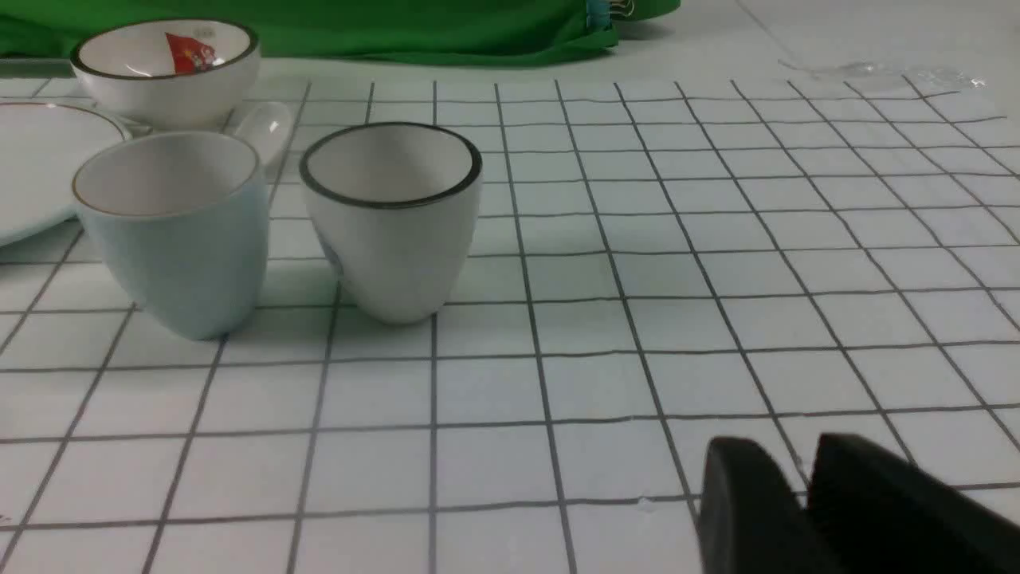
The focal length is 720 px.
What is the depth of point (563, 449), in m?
0.284
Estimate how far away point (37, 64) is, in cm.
56.4
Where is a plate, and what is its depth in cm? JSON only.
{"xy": [54, 134], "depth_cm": 45.4}
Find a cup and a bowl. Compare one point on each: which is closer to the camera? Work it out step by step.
Cup: pixel (168, 265), depth: about 29.0 cm
Bowl: pixel (196, 53), depth: about 50.4 cm
Comparison: 29.0 < 50.4
Closer: cup
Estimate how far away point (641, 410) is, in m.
0.302
